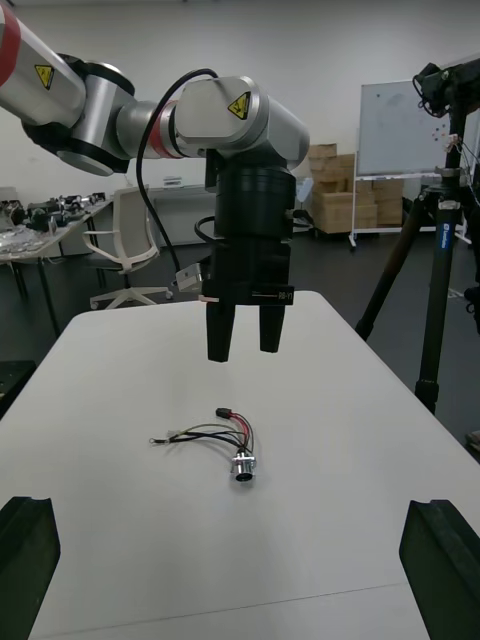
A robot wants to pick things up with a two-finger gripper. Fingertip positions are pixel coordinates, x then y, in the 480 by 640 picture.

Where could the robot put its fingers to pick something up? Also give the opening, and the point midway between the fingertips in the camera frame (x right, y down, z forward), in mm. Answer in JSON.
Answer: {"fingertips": [[223, 463], [259, 456]], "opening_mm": 51, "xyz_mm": [11, 193, 545]}

